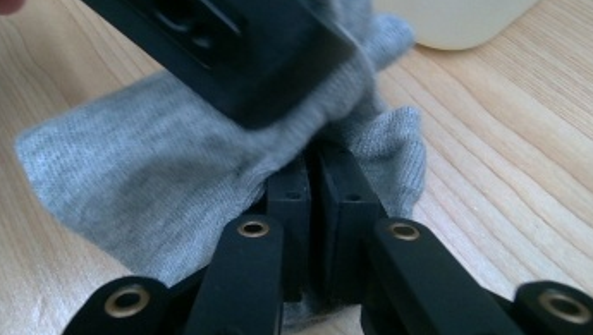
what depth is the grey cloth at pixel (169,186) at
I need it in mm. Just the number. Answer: 80
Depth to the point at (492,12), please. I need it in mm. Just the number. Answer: 134
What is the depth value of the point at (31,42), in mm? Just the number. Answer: 143
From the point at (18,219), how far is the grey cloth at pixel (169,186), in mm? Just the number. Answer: 67
